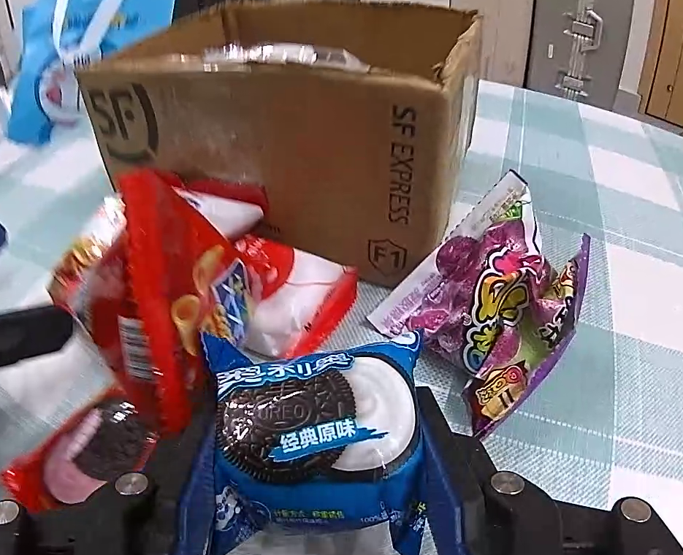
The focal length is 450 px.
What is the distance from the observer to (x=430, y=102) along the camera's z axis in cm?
14.6

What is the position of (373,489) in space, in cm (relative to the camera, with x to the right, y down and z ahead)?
(0.7, 4.5, 8.8)

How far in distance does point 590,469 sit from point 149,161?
0.258 meters

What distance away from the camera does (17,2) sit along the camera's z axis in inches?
82.42

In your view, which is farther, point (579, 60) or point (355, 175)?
point (579, 60)

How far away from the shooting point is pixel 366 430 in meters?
0.091

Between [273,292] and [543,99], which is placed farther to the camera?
[543,99]

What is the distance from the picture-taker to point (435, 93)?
144 mm

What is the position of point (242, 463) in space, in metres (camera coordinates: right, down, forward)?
(-0.021, 0.040, 0.088)

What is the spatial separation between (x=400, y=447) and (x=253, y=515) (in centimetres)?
3.7

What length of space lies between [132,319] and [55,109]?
0.588 m

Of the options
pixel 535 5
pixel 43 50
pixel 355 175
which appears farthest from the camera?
pixel 535 5

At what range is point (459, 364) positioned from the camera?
0.544 feet

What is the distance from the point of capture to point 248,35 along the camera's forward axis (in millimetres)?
315

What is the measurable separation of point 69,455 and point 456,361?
14.5cm

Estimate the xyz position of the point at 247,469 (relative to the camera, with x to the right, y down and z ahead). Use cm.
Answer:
(-2.0, 4.1, 8.7)

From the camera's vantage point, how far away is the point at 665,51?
5.012 ft

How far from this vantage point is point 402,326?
0.625ft

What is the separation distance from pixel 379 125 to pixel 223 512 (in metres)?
0.136

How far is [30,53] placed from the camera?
483 mm

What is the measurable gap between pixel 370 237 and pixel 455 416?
85mm

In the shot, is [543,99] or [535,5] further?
[535,5]

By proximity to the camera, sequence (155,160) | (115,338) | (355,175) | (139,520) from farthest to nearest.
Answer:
1. (155,160)
2. (355,175)
3. (115,338)
4. (139,520)
